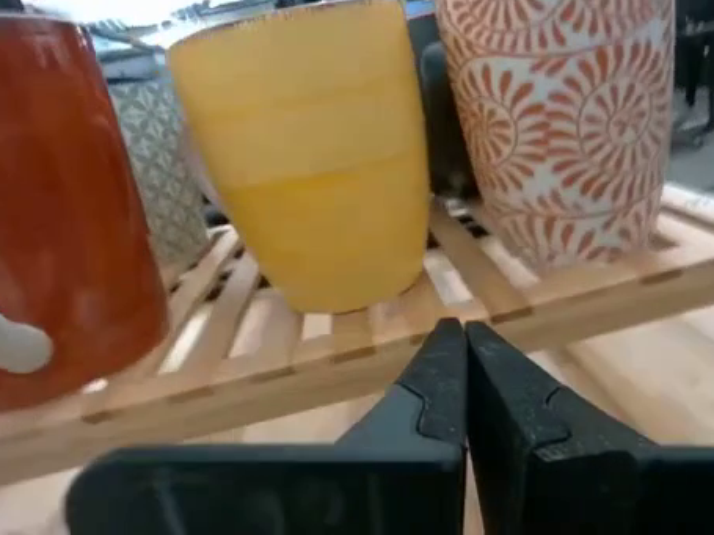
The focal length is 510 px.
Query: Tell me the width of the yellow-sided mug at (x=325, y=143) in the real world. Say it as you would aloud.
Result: three inches
